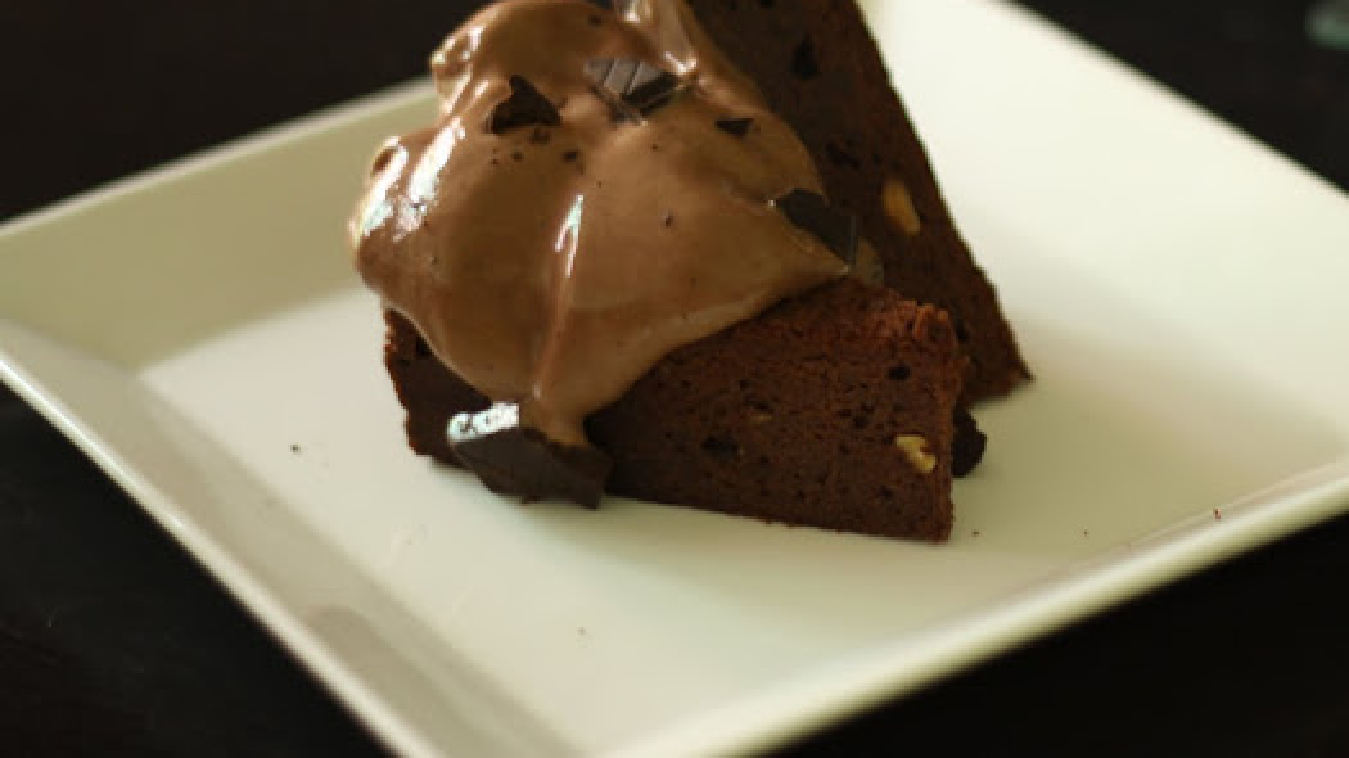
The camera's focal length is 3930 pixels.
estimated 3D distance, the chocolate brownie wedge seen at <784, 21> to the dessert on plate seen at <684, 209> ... 53 mm
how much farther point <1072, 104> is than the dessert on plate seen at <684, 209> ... 120 mm
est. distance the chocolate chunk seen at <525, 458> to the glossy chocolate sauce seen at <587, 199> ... 39 mm
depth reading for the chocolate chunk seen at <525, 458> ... 582 mm
